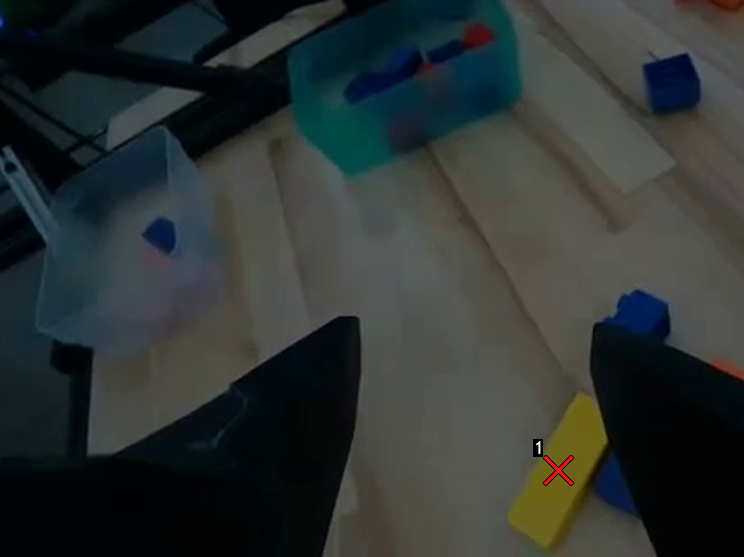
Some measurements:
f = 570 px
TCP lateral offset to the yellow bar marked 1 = 0.053 m to the right.
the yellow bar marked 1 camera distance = 0.279 m.
